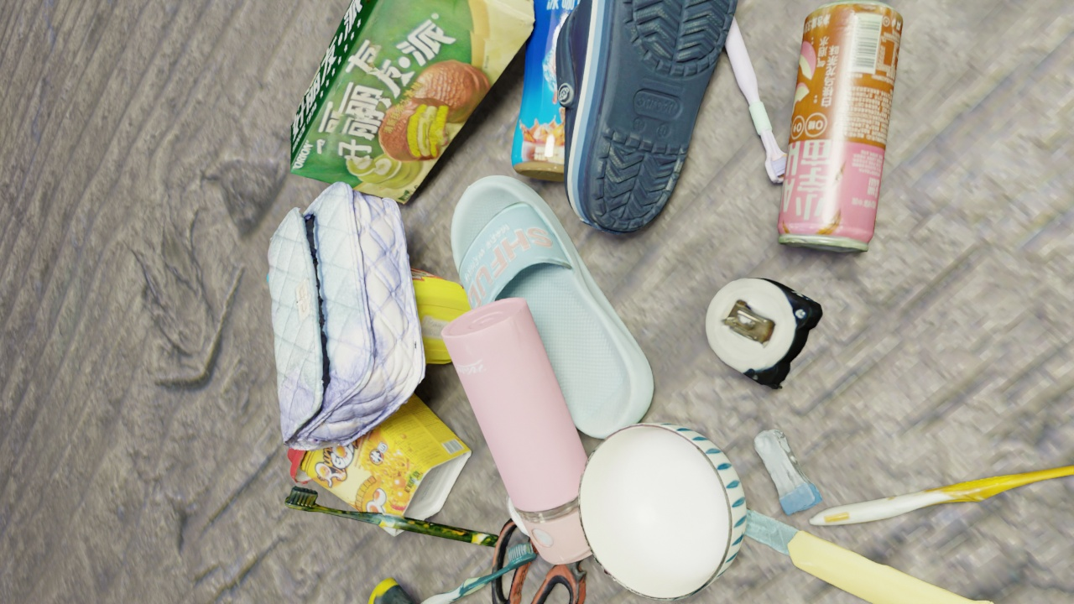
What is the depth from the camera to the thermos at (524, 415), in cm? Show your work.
Edge pixels: (479, 306), (579, 560)
Real span across the line of sight ≈ 20.4 cm
Span in pixels = √((579 − 479)² + (560 − 306)²) = 273 px
Focal length ≈ 770 px
Depth = focal length × real span ÷ span in pixels = 770 × 20.4 ÷ 273 = 57.5 cm
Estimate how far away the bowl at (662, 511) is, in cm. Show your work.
Edge pixels: (662, 423), (662, 599)
Real span across the line of sight ≈ 12.2 cm
Span in pixels = 599 − 423 = 176 px
Depth = focal length × real span ÷ span in pixels = 770 × 12.2 ÷ 176 = 53.4 cm
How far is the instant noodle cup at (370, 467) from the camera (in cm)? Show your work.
Edge pixels: (298, 482), (433, 411)
Real span across the line of sight ≈ 13.7 cm
Span in pixels = √((433 − 298)² + (482 − 411)²) = 153 px
Depth = focal length × real span ÷ span in pixels = 770 × 13.7 ÷ 153 = 68.9 cm
